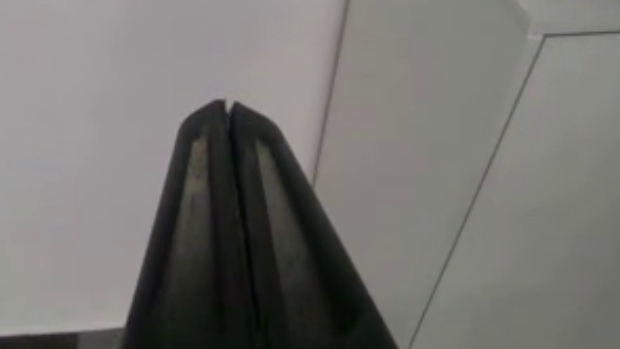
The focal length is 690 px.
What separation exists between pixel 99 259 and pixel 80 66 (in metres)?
0.280

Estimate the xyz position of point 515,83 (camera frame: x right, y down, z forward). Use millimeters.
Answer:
(101, -46, 371)

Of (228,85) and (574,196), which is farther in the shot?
(228,85)

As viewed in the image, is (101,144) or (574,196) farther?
(101,144)

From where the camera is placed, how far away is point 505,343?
1.826 feet

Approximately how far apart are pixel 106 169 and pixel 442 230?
361 millimetres

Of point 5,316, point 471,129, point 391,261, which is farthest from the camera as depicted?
point 5,316

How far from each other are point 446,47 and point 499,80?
2.49 inches

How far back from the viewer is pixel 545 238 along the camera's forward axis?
1.528 ft

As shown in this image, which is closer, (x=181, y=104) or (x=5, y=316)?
(x=181, y=104)

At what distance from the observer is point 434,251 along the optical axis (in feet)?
1.582

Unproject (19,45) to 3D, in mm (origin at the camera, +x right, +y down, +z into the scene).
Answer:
(-247, -111, 554)

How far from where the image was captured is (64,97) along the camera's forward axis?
0.605 metres

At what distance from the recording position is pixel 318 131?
2.324 feet

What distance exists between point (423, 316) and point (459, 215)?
0.100 m

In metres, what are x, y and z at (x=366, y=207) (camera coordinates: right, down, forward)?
(0.045, 0.027, 0.603)

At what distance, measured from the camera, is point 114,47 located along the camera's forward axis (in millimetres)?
579

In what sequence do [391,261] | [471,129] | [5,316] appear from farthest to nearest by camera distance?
[5,316] > [391,261] > [471,129]

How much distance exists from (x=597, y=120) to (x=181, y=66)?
347 mm

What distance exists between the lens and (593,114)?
39.3 cm

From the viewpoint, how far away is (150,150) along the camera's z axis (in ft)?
2.213

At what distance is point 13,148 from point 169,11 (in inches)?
8.36

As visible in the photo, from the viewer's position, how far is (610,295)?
53.3cm
